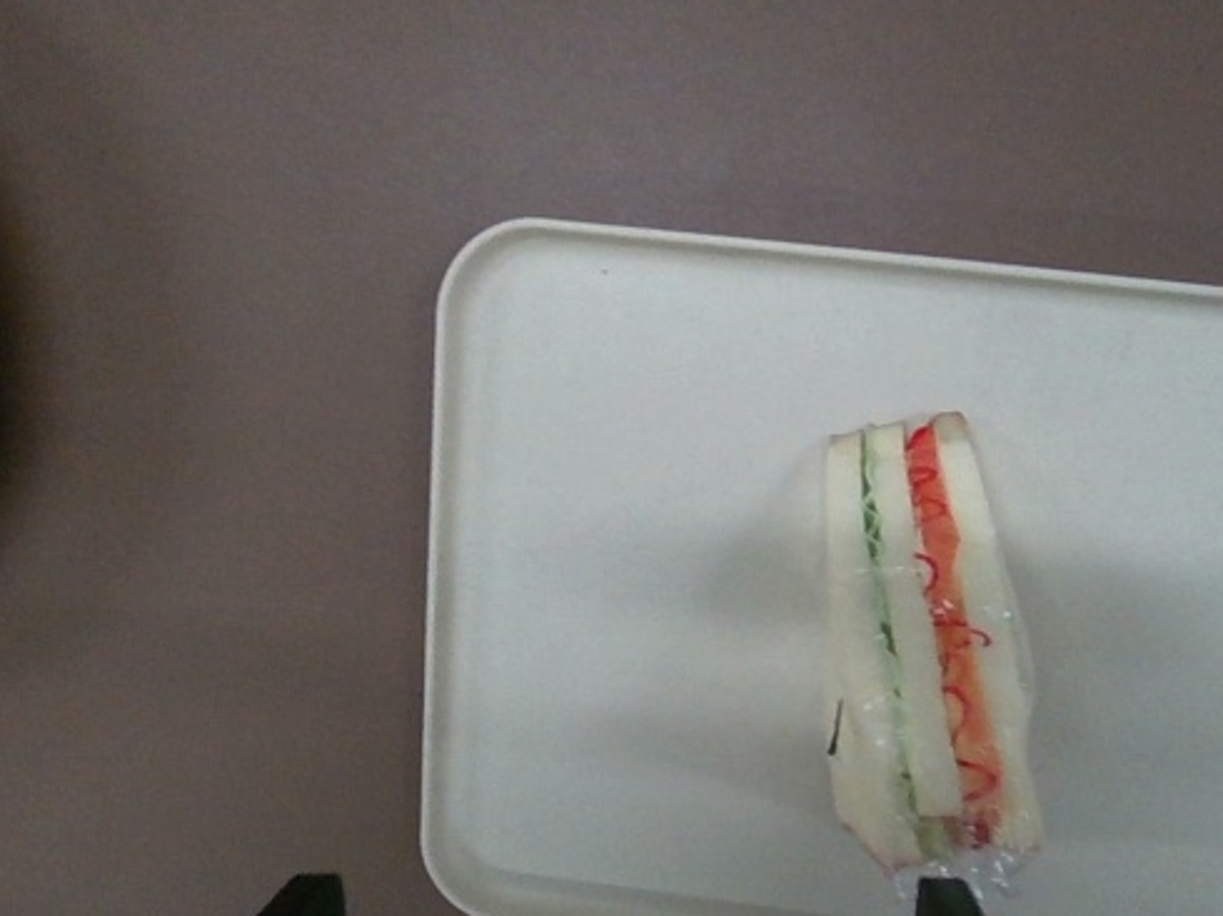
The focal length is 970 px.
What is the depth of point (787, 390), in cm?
33.2
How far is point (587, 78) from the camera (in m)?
0.316
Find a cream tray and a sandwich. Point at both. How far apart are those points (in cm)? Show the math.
Cream tray: pixel (632, 520), depth ~ 34.8 cm
Sandwich: pixel (929, 655), depth ~ 28.2 cm
Offset across the image ~ 10.2 cm
Depth offset = 34.8 - 28.2 = 6.6 cm
Straight-line distance = sqrt(offset across the image**2 + depth offset**2) = sqrt(10.2**2 + 6.6**2) = 12.1 cm
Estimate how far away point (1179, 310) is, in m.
0.313
